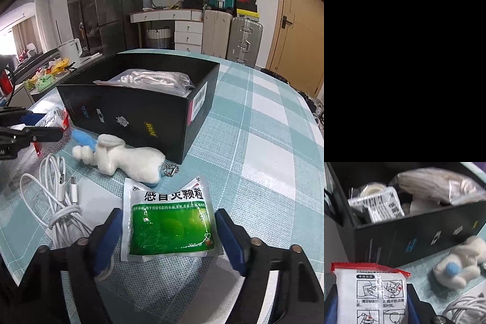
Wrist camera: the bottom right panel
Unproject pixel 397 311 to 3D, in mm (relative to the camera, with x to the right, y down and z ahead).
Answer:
(-4, 44, 100)

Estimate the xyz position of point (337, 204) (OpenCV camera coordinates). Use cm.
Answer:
(-5.4, -3.2, 12.6)

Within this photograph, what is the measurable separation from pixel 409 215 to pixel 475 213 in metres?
0.09

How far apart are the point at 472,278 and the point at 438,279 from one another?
34mm

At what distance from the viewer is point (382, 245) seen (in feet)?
0.40

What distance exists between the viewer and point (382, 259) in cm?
13.7

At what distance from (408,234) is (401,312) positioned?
57 mm

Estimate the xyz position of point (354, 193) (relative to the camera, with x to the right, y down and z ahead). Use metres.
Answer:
(-0.060, -0.061, 0.190)

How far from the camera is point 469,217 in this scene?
0.16 meters

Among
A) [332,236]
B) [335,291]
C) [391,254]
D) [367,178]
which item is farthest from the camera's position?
[367,178]

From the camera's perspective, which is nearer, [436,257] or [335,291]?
[335,291]

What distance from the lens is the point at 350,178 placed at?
183mm

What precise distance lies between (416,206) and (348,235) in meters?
0.10

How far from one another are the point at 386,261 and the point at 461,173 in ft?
0.53

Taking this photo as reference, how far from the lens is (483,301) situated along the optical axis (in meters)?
0.13

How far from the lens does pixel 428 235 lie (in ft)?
0.48

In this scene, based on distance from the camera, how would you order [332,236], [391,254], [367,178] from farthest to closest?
[367,178] → [332,236] → [391,254]

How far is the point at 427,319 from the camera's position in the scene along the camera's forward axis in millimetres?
82

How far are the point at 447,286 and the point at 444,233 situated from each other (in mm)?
50

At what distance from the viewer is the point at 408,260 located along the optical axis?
0.17 metres

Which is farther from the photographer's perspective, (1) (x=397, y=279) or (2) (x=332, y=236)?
(2) (x=332, y=236)

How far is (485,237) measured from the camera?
23.3cm

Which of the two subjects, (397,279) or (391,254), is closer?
(397,279)
